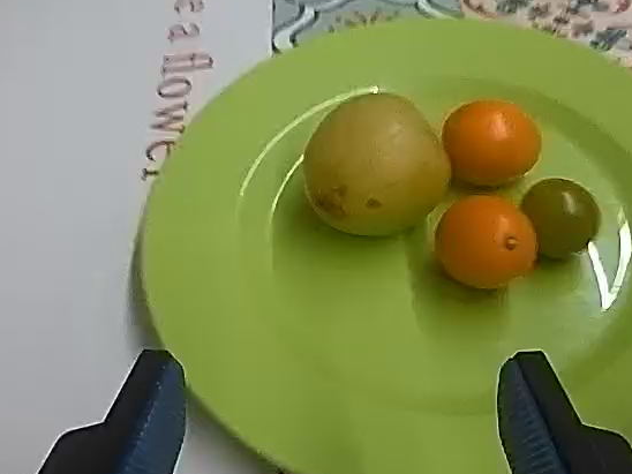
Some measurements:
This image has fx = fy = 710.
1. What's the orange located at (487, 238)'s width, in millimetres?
The physical width of the orange located at (487, 238) comes out to 31mm.
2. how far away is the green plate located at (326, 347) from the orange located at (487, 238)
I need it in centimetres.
The orange located at (487, 238) and the green plate located at (326, 347) sit about 6.2cm from each other.
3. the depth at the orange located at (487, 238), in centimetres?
The orange located at (487, 238) has a depth from the camera of 21.9cm.
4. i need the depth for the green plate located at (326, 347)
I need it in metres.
In camera coordinates, the green plate located at (326, 347) has a depth of 0.225m.
